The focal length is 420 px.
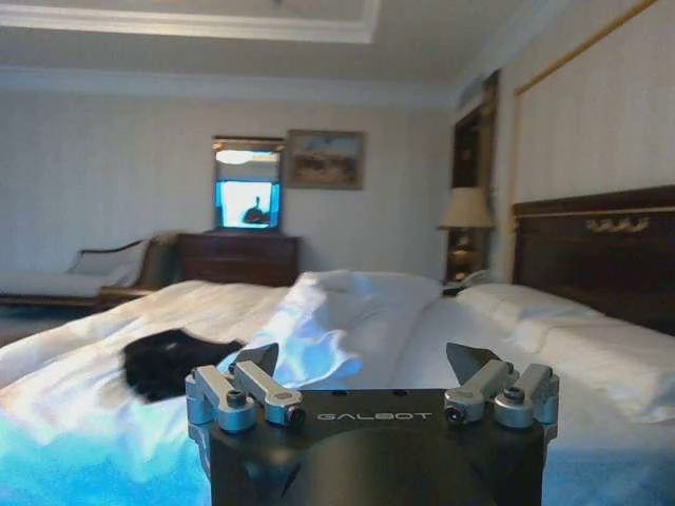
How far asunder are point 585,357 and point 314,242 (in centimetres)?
337.2

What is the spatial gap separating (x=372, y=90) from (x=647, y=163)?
3115 mm

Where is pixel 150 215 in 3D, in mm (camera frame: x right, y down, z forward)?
(-1967, -440, 4359)

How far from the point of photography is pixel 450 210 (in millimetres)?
3140

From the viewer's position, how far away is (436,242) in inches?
175.31

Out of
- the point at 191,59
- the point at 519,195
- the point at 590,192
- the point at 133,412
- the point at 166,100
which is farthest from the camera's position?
the point at 166,100

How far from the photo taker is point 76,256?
4345mm

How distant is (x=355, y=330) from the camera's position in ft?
4.057

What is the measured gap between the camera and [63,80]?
422.7 cm

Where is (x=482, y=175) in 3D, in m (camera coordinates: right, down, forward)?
(1.182, -0.671, 3.395)

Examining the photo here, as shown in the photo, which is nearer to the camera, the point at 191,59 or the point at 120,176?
the point at 191,59

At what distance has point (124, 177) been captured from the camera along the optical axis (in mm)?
4322

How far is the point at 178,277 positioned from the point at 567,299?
10.747 feet

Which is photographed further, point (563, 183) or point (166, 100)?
point (166, 100)

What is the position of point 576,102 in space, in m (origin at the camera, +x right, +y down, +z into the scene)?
(1.246, -0.808, 2.155)

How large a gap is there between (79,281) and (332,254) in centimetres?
239.9

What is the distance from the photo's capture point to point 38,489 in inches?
30.04

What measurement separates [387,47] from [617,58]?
6.503 ft

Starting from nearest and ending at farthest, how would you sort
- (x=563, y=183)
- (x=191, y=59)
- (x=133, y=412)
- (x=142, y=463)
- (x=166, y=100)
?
(x=142, y=463)
(x=133, y=412)
(x=563, y=183)
(x=191, y=59)
(x=166, y=100)

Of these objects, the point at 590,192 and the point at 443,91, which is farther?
the point at 443,91

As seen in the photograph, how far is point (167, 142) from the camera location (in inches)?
169.40

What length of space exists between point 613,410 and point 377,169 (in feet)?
11.892

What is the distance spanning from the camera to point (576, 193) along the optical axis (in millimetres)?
2119
